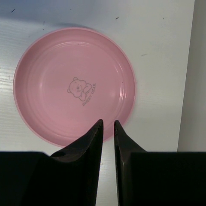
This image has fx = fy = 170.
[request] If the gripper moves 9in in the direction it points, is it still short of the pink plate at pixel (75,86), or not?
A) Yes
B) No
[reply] B
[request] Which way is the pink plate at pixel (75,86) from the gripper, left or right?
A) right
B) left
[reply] B
